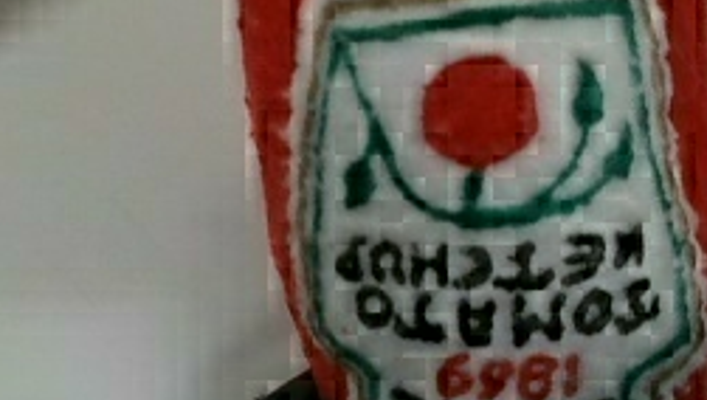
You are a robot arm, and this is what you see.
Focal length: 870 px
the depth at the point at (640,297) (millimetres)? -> 121
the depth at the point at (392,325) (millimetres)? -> 122
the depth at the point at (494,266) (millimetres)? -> 119
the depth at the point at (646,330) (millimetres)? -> 123
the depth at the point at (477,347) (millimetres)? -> 121
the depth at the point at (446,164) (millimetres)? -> 117
